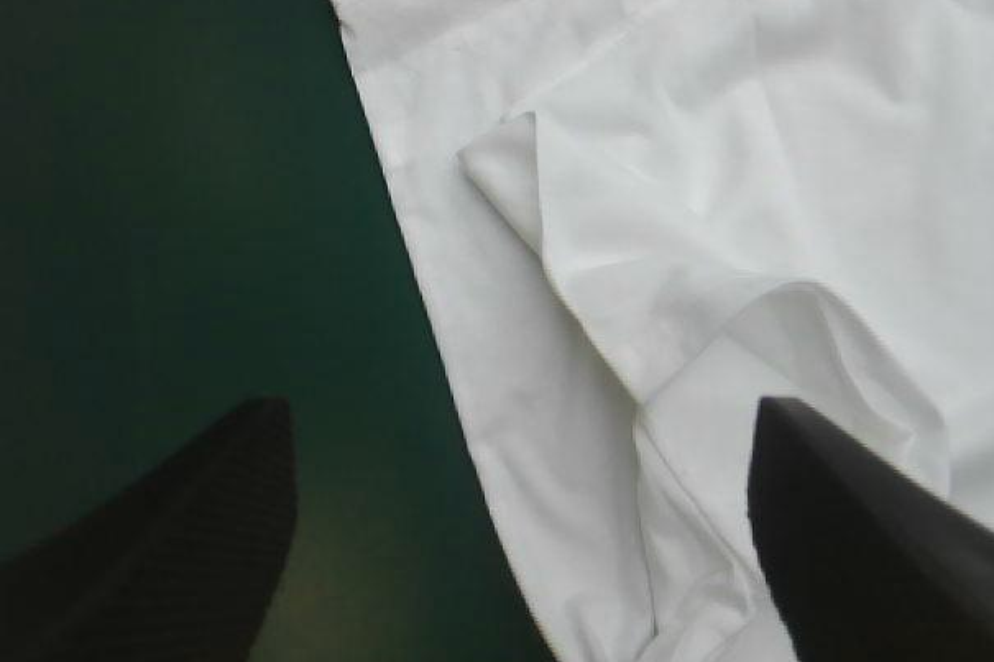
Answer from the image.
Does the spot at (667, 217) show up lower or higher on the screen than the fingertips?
higher
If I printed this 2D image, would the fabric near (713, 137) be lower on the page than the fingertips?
no
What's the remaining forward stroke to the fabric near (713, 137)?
22.5 cm
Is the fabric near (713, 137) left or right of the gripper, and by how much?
right 8.0 cm
